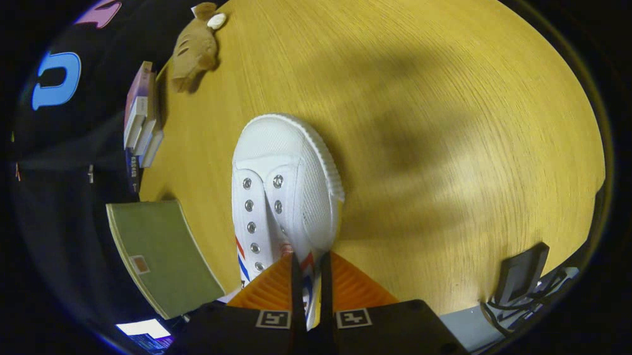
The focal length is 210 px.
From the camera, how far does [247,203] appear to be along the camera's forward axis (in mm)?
147

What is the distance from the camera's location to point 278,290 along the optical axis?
93mm

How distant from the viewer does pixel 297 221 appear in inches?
5.04

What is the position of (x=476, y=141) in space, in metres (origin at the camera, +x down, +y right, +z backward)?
(-0.034, 0.137, -0.134)

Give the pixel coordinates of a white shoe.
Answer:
(283,192)

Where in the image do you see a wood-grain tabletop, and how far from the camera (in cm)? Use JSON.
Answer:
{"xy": [441, 97], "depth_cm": 14.7}

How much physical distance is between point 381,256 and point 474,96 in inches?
7.73

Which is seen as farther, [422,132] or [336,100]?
[336,100]

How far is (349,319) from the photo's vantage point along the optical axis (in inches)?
2.43

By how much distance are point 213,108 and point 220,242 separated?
0.273 metres

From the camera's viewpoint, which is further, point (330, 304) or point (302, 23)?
point (302, 23)

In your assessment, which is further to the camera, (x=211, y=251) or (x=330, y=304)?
(x=211, y=251)

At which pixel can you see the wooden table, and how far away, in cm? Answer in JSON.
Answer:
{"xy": [441, 128], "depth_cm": 15.1}

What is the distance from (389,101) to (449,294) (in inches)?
9.23

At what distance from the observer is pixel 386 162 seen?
0.594 ft

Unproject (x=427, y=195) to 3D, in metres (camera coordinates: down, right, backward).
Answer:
(0.019, 0.098, -0.163)

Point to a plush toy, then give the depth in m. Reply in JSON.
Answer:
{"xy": [194, 50], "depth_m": 0.262}

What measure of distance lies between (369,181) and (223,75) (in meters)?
0.318

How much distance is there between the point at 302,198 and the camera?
5.02 inches

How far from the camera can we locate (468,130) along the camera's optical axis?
5.41 inches

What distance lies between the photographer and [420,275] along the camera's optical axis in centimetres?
16.7
